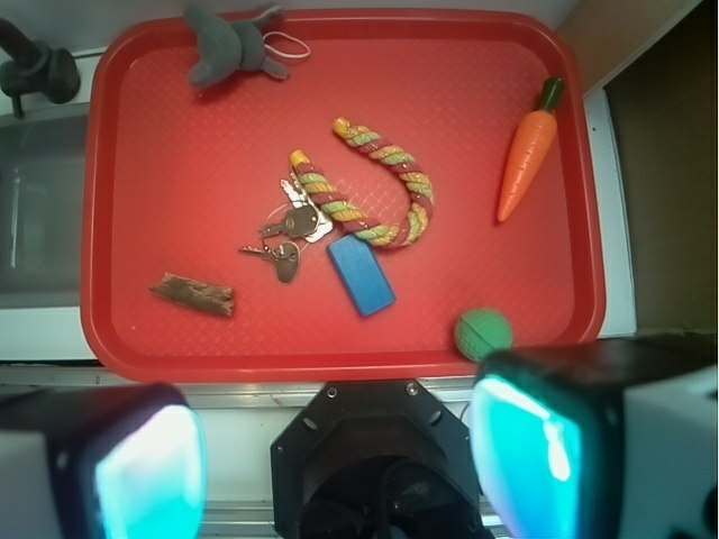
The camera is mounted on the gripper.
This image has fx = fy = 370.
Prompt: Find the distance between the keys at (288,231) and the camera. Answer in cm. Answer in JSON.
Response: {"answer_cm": 29.4}

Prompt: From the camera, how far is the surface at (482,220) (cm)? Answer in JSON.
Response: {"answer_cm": 30.3}

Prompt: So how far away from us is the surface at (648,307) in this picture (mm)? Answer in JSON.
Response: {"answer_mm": 297}

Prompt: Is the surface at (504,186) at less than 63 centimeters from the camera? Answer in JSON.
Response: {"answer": true}

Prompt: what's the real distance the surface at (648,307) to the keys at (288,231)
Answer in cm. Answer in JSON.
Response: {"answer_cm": 31.0}

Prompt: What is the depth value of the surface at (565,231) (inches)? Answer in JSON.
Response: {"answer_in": 12.0}

